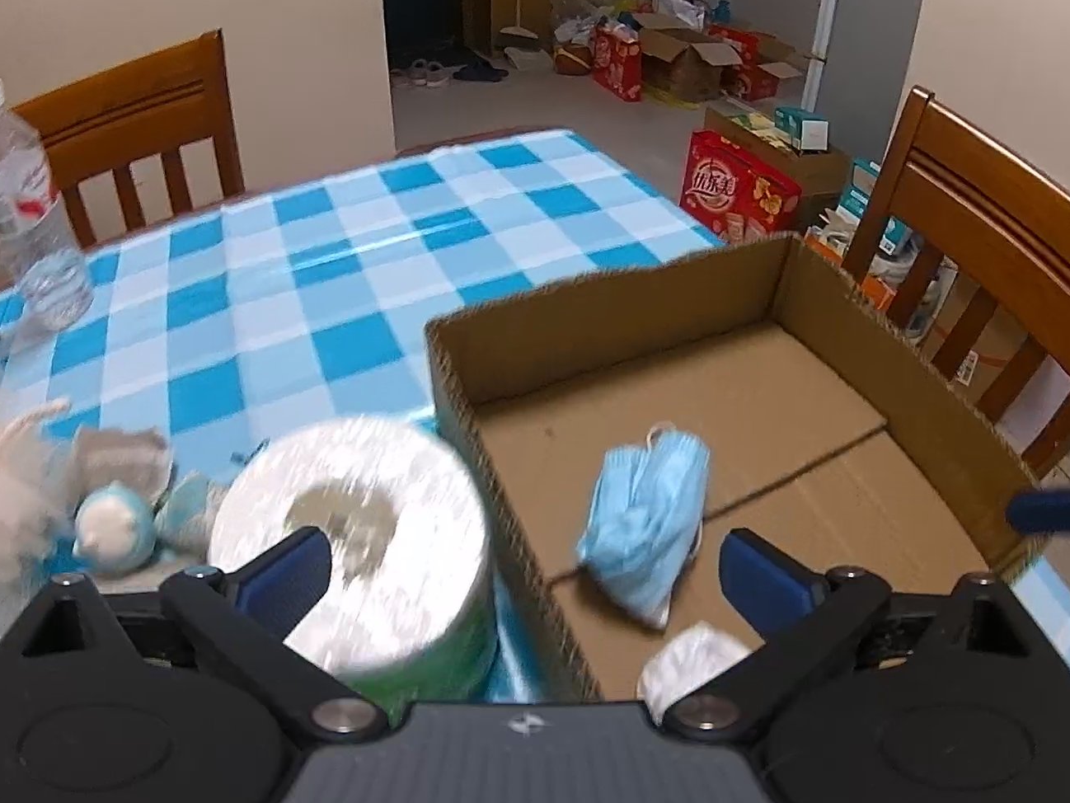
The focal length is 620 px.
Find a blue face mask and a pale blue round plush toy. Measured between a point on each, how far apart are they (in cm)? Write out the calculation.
Blue face mask: at (645, 517), depth ≈ 25.6 cm
Pale blue round plush toy: at (113, 520), depth ≈ 25.2 cm
Gap across the image ≈ 25.7 cm
Depth gap = 25.6 - 25.2 = 0.4 cm
Straight-line distance = sqrt(gap across the image^2 + depth gap^2) = sqrt(25.7^2 + 0.4^2) = 25.7 cm
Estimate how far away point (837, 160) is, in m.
1.594
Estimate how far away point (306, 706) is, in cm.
6.0
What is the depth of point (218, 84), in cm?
71.4
